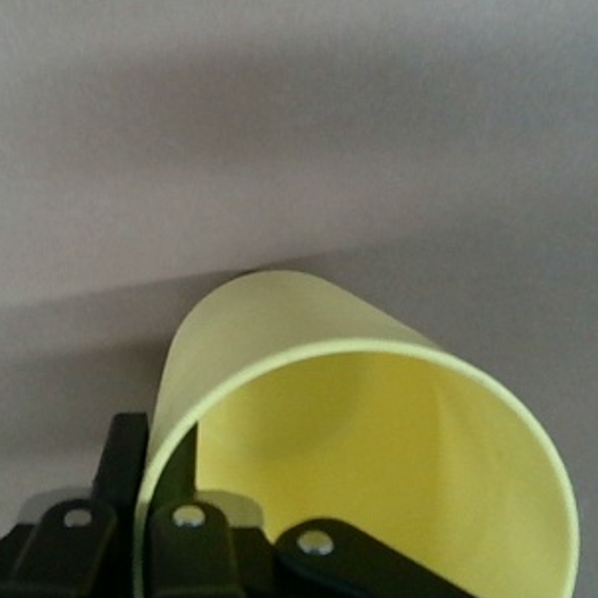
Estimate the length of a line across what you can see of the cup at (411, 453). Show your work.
Physical size ≈ 7.1 cm
Endpoints: (149, 459), (555, 451)
Apparent size = √((555 - 149)² + (459 - 451)²) = 406 px
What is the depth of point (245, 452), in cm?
21.4
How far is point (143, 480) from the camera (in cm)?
13.0
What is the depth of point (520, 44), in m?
0.202
